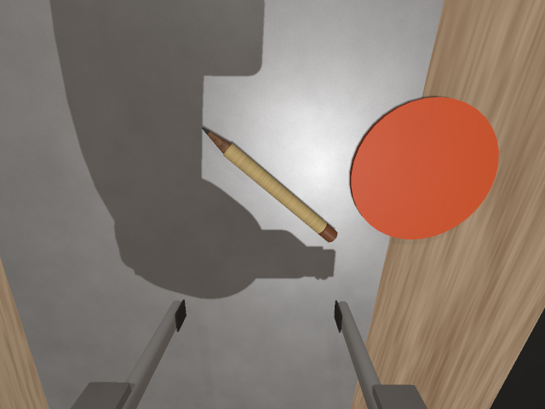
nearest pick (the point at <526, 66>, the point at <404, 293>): The point at <526, 66>
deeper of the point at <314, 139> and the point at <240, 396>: The point at <240, 396>
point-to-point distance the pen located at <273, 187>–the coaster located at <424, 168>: 0.100 meters
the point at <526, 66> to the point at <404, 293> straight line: 0.170 meters
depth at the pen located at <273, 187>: 0.170 meters
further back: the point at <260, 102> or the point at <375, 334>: The point at <375, 334>
